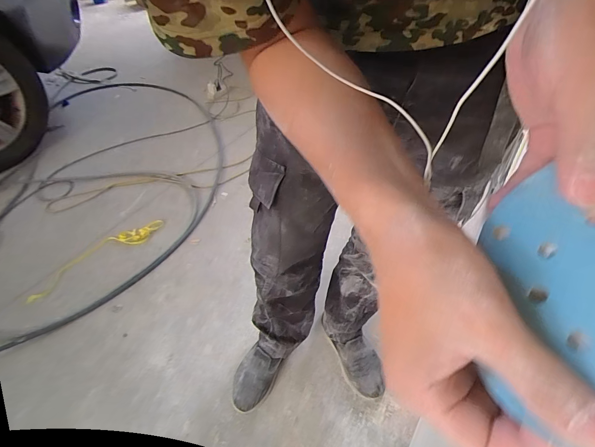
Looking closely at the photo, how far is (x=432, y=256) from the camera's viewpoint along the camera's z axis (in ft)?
0.505

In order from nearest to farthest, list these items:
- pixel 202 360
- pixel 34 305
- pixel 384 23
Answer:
pixel 384 23
pixel 202 360
pixel 34 305

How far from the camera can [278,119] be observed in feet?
0.933

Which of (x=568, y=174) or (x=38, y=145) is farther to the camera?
(x=38, y=145)

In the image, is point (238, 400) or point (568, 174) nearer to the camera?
point (568, 174)

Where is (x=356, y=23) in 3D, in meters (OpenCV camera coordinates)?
(0.066, -0.224, 0.364)

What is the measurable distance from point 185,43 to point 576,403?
34.6cm

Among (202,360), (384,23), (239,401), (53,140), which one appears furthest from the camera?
(53,140)

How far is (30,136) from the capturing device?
1.727 meters

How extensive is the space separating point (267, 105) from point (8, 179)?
6.557ft

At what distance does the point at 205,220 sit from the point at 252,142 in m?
0.549

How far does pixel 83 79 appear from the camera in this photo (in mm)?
2091

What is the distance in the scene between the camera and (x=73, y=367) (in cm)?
92.4

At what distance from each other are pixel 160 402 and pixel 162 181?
0.924 metres

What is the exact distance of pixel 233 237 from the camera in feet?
3.873

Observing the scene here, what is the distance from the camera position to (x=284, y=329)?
32.57 inches

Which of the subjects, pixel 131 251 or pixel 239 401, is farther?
pixel 131 251

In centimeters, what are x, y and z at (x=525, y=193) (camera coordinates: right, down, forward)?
(13.4, -1.8, 19.1)

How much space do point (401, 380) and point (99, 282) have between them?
1207mm

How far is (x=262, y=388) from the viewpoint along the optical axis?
82.8 centimetres

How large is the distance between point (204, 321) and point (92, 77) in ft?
6.343

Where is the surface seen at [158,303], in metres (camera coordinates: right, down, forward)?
(-0.452, 0.258, 1.053)

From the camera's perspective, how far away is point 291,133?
270mm
